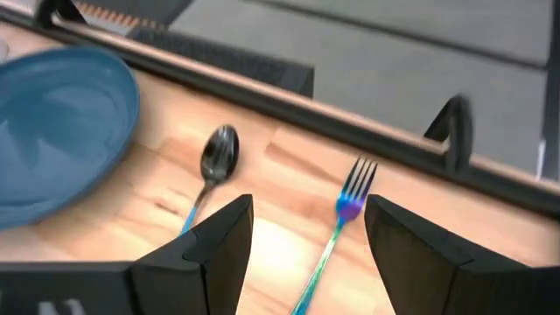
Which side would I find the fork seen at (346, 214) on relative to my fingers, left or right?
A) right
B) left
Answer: A)
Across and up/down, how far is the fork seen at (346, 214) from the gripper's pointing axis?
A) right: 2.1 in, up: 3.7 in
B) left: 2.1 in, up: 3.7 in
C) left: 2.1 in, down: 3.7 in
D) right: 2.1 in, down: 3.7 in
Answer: D)
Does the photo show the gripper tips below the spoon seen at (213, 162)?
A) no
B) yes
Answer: B)
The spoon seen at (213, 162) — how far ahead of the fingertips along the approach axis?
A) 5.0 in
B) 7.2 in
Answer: B)
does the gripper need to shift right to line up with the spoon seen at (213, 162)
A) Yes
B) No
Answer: B)
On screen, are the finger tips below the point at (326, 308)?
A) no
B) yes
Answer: A)
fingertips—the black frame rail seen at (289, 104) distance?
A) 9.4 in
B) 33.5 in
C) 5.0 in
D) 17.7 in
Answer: A)
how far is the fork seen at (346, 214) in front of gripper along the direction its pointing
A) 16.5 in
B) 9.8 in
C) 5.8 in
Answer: C)
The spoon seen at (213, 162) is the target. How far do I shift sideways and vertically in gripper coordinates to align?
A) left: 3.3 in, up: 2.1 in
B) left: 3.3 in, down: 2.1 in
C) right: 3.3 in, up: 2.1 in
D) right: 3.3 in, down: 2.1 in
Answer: B)
